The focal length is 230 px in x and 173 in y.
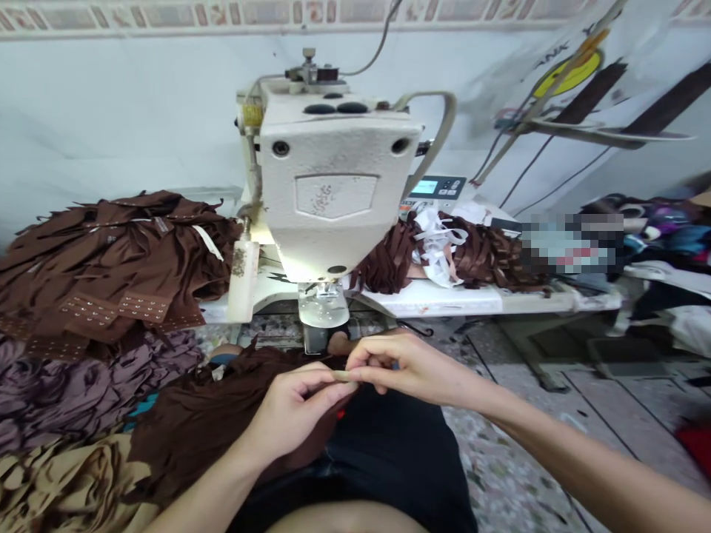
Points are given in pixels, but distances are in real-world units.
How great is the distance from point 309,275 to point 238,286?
0.226 ft

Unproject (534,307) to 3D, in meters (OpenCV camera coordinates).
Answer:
(0.345, 0.109, 0.567)

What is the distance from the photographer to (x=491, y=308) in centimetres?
55.0

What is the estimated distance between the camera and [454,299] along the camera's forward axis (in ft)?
1.744

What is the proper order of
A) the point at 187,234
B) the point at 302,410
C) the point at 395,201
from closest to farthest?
1. the point at 395,201
2. the point at 302,410
3. the point at 187,234

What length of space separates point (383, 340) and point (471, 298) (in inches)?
13.08

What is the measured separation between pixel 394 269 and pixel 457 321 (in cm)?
77.4

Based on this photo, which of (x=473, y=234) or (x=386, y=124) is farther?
(x=473, y=234)

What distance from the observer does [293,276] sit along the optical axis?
223 mm

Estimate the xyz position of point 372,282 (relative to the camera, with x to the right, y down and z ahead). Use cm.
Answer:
(3.1, 4.4, 50.0)

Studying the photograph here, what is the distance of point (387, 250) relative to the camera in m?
0.535

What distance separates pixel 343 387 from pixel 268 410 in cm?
8.9

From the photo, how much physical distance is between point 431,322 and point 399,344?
112.2 cm

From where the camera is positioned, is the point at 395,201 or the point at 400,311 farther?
the point at 400,311

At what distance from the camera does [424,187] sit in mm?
659

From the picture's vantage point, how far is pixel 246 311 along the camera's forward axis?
181 mm

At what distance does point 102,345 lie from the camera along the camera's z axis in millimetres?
290

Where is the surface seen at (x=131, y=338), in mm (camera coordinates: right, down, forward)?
(-366, 161, 311)

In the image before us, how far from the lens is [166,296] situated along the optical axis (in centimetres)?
30.6

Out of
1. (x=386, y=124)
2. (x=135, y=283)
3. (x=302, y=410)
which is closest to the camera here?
(x=386, y=124)

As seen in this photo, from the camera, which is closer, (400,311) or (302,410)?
(302,410)

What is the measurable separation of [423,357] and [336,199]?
0.737 feet

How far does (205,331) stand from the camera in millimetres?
1059
